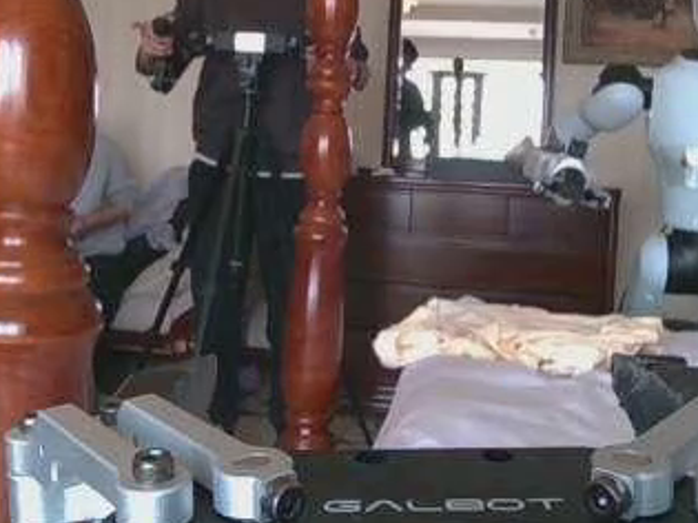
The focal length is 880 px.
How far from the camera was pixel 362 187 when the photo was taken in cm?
331.4

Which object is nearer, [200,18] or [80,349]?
[80,349]

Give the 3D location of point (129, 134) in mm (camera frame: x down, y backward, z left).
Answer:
(-583, -3961, 994)

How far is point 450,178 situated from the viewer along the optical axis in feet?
11.681

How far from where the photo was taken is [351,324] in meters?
3.385

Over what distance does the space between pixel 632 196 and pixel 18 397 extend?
343.8 cm

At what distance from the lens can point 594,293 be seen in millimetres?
3248

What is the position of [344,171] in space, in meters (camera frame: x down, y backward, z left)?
(-0.144, -1.390, 0.006)

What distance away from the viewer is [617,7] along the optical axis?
353.8cm

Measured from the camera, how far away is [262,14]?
89.28 inches

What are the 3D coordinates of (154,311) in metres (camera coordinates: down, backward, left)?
(0.176, -3.232, 0.706)

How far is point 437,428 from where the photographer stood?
3.339 ft

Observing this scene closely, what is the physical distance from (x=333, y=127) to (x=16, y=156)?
35.54 inches

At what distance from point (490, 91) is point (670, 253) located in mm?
1801

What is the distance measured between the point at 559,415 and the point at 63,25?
31.87 inches

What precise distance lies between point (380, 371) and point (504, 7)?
5.197 feet

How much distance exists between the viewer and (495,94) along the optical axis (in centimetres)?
362.5

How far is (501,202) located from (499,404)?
218.0 cm

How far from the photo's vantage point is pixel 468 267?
3.293 metres
